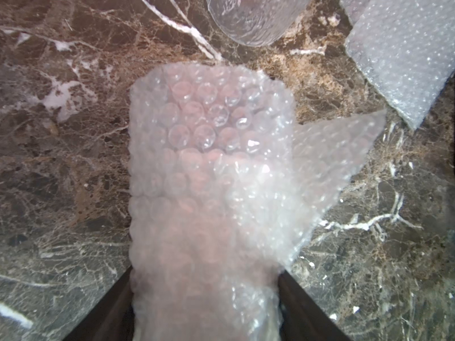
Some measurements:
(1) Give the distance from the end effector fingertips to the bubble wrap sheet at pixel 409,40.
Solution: It's 312 mm.
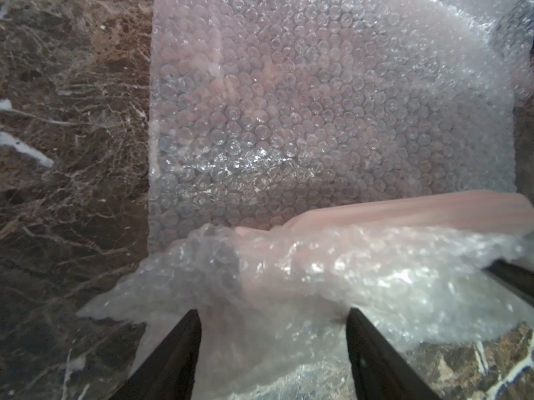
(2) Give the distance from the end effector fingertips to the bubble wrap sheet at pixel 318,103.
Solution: It's 141 mm.
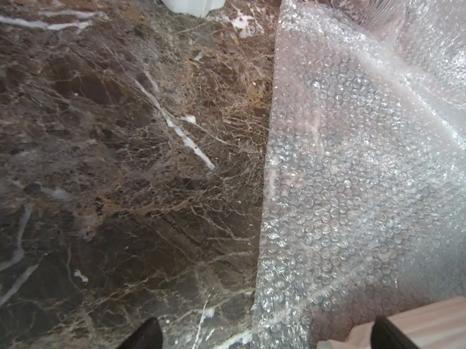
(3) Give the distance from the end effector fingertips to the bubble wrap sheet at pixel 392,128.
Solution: It's 283 mm.
